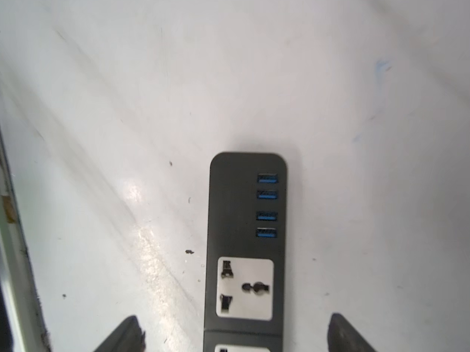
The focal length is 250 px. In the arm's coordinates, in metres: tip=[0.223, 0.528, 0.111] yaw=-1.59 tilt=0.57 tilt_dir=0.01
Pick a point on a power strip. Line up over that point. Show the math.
Power strip: pixel (244, 204)
Where the gripper would land: (236, 291)
Gap right in the picture ≈ 0.005 m
Gap up in the picture ≈ 0.047 m
Picture right, in the arm's axes = (cos(yaw), sin(yaw)) = (cos(-1.59), sin(-1.59)) = (-0.019, -1.000)
Picture up, in the arm's axes = (-sin(yaw), cos(yaw)) = (1.000, -0.019)
Move = gap right × picture right + gap up × picture up = 0.005 × (-0.019, -1.000) + 0.047 × (1.000, -0.019) = (0.047, -0.006) m
New position = tip + move = (0.223, 0.528) + (0.047, -0.006) = (0.270, 0.522) m
Length of the move = √(0.047² + (-0.006)²) = 0.047 m
Lined up before the move (within 0.02 m)? 0.047 ≥ 0.02, so no
